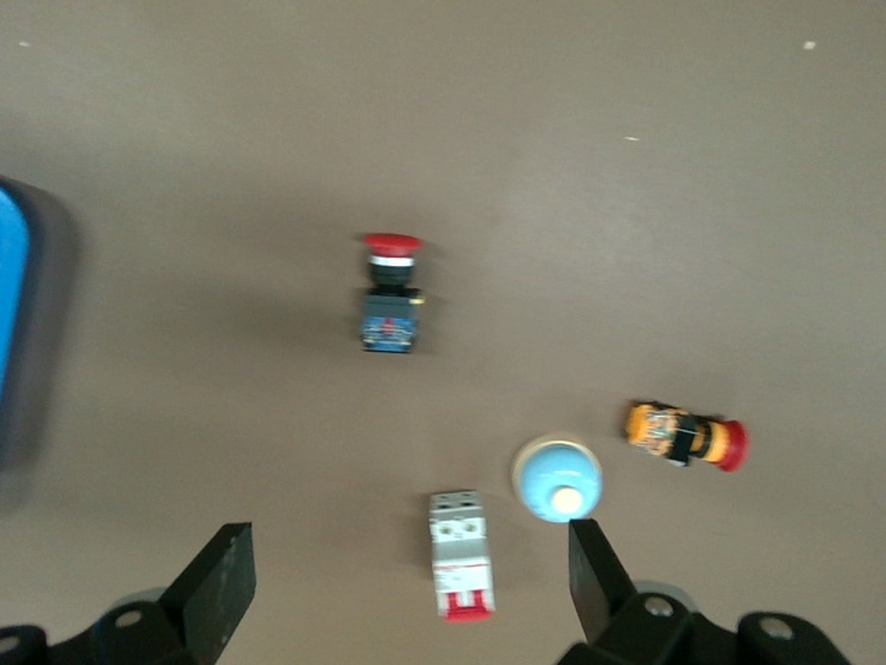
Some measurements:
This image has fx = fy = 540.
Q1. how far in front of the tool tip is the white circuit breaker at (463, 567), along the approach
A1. Still 19 centimetres.

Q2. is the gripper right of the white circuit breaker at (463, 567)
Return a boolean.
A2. false

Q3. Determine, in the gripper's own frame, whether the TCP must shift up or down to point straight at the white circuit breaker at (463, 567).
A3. Shift down.

